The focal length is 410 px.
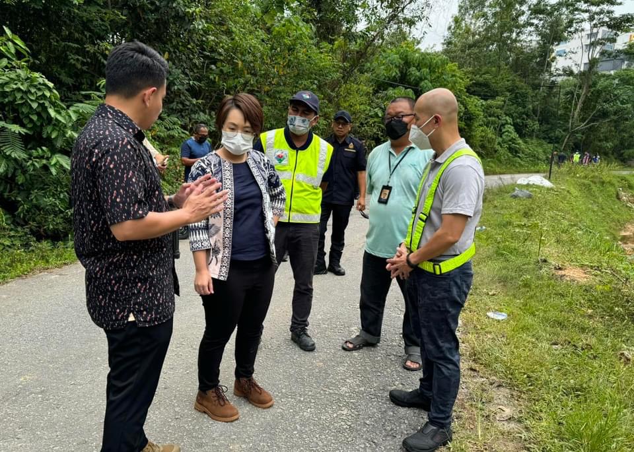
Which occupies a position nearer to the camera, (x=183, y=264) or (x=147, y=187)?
(x=147, y=187)

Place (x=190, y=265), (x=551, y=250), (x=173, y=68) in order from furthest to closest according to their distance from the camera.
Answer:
(x=173, y=68), (x=551, y=250), (x=190, y=265)

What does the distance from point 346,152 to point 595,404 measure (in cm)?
365

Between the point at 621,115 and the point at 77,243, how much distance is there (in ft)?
127

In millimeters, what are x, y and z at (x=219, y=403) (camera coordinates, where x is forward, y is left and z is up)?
(2512, 591, -1078)

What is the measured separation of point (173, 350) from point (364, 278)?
1.63m

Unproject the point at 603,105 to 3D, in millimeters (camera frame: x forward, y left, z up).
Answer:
(30156, -20896, 8753)

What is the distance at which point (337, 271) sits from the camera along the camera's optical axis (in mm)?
5449

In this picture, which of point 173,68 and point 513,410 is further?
point 173,68

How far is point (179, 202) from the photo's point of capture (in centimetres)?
200

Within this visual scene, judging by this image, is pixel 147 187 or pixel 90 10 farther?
pixel 90 10

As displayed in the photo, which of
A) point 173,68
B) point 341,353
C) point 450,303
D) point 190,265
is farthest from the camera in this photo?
point 173,68

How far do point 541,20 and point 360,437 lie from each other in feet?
124

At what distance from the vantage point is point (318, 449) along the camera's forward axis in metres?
2.32

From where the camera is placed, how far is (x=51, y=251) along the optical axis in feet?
18.1

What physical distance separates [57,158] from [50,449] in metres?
4.25

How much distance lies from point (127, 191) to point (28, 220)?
540 centimetres

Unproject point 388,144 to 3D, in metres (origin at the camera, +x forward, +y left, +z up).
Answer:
(3.48, -0.60, 0.68)

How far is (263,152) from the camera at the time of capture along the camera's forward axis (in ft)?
11.1

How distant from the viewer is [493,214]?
1010 cm

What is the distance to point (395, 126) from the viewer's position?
10.8 ft

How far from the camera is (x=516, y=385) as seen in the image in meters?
2.94

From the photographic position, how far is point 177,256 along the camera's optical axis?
235cm
